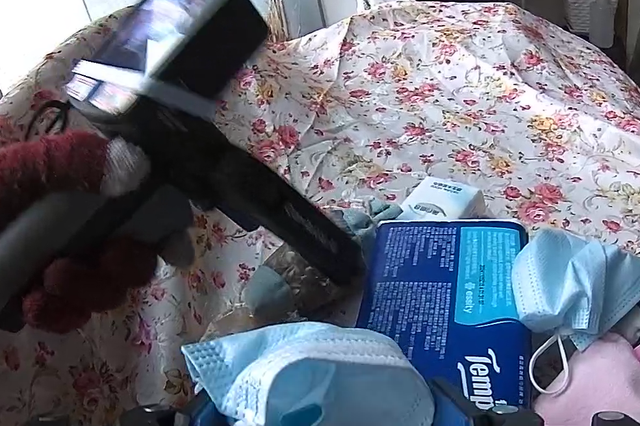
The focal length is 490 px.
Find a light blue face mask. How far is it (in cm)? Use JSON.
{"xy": [325, 404], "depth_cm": 11.0}
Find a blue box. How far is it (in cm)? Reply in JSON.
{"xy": [436, 293], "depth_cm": 25.5}
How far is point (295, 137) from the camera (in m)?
0.46
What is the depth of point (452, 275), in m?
0.26
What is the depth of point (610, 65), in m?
0.56
